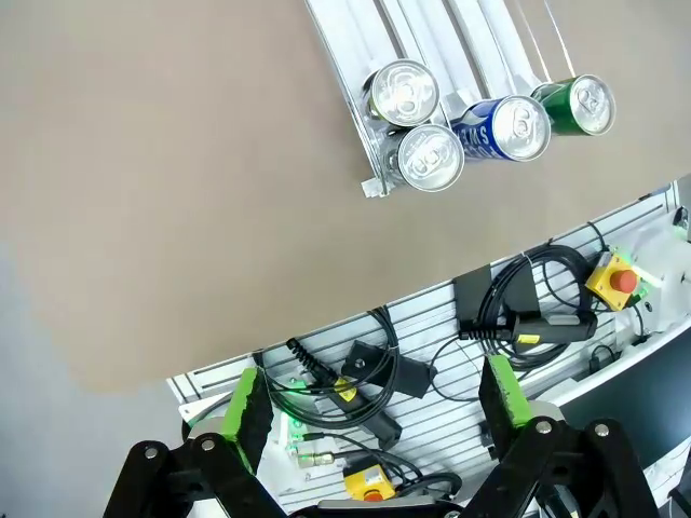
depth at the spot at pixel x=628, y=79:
15.1 inches
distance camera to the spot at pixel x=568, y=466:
3.3 inches
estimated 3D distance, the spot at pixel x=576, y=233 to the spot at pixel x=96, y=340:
30.0 inches
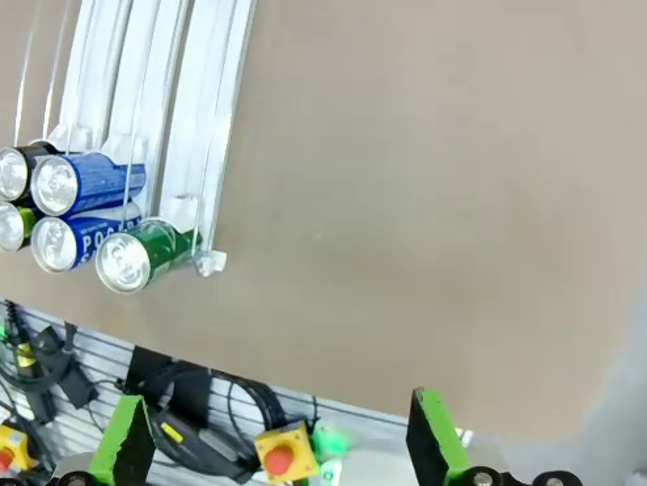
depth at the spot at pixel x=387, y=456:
25.8 inches
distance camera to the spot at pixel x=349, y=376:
20.3 inches
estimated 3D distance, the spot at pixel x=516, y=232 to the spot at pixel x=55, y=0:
23.5 inches
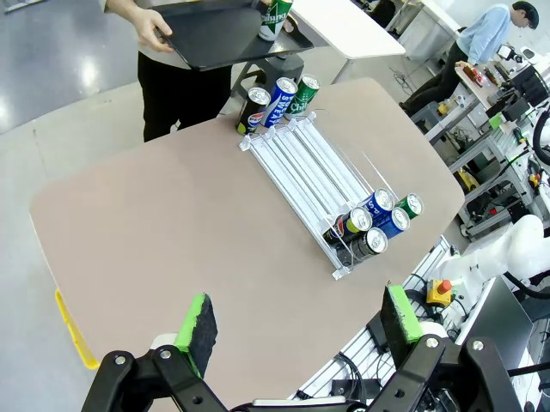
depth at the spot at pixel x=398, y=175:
35.0 inches
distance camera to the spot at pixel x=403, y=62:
127.8 inches
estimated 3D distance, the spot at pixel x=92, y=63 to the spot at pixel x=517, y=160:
121.9 inches
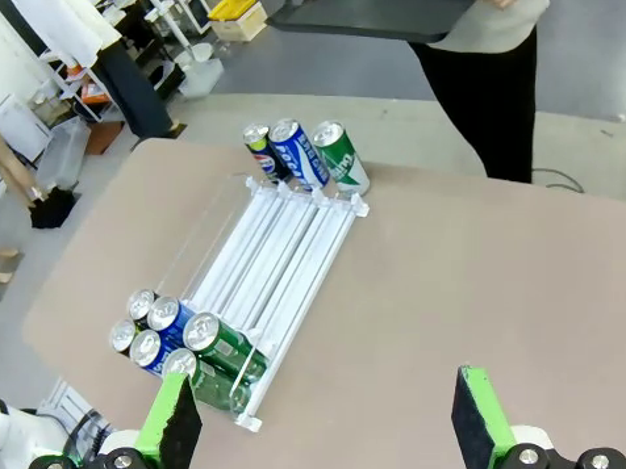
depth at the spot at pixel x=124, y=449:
3.7 inches
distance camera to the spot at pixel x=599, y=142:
64.0 inches
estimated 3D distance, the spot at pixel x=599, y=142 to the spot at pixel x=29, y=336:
78.3 inches
